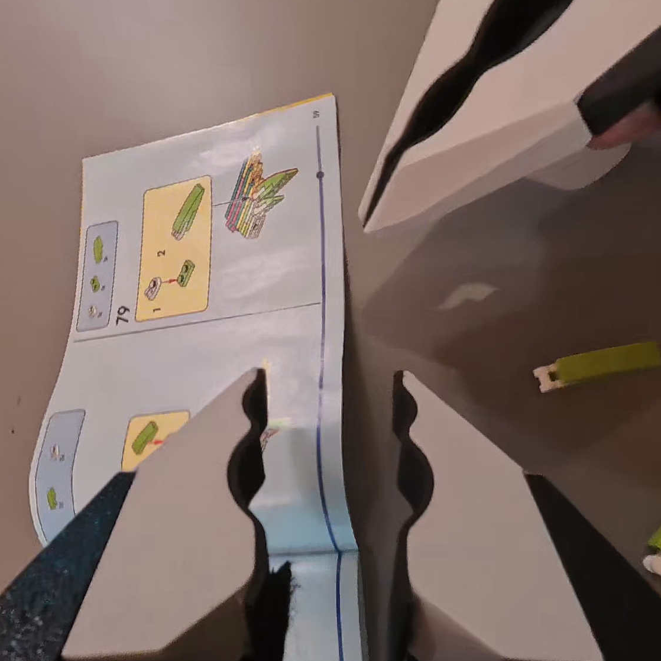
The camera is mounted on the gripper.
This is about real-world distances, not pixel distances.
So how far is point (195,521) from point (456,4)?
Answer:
0.139 m
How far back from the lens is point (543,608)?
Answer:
0.062 m
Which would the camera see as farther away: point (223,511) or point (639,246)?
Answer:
point (639,246)
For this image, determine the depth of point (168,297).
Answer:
0.213 m
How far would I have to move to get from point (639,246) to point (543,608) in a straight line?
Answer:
0.147 m
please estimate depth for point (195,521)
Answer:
0.077 m
